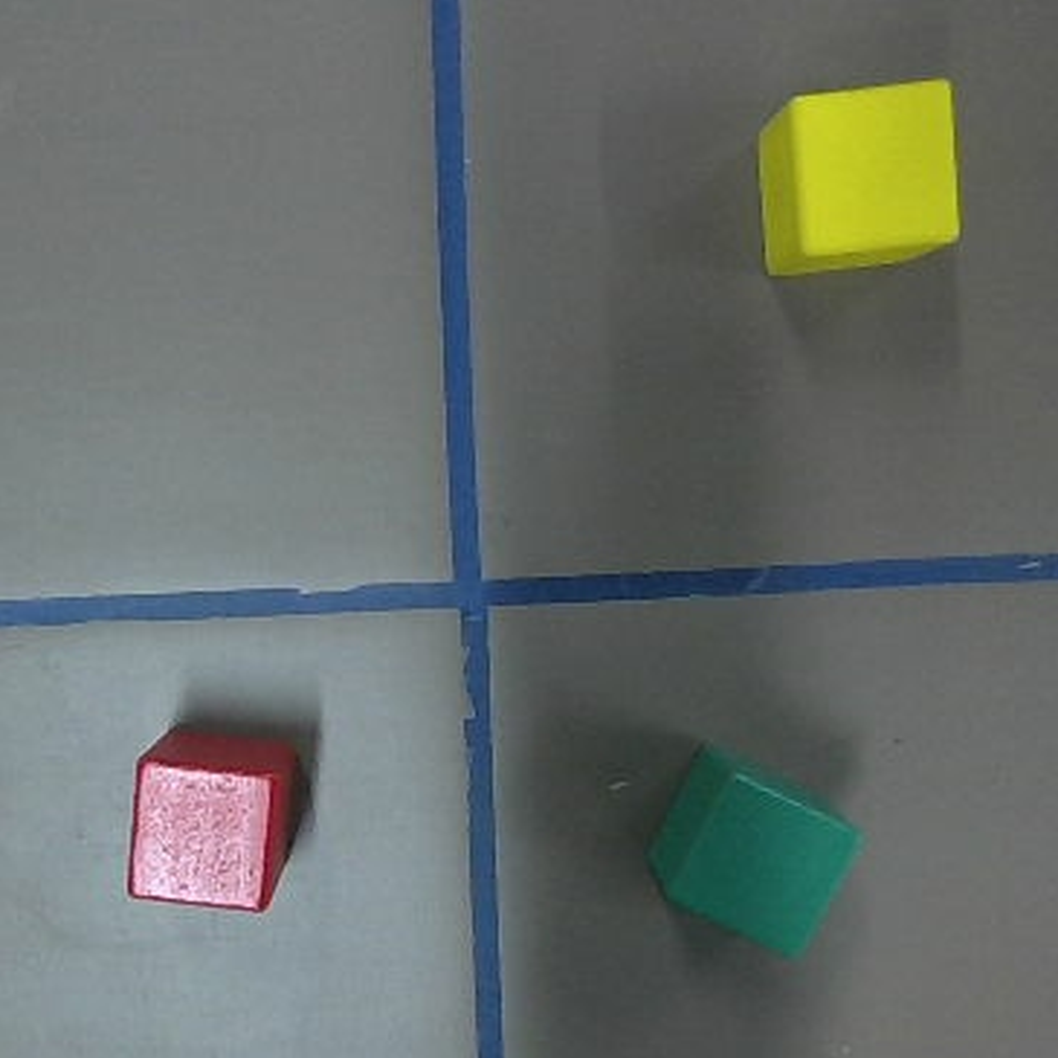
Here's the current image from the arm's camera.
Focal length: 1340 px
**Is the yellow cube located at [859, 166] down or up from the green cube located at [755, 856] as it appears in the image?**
Up

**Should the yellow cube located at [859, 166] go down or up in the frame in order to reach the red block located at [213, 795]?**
Down

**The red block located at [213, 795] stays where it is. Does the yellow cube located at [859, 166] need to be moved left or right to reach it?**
Left

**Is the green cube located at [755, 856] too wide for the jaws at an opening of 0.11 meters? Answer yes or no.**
No

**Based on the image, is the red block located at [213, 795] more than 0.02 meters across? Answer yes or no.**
Yes

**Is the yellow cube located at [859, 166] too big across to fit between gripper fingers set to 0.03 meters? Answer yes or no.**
Yes

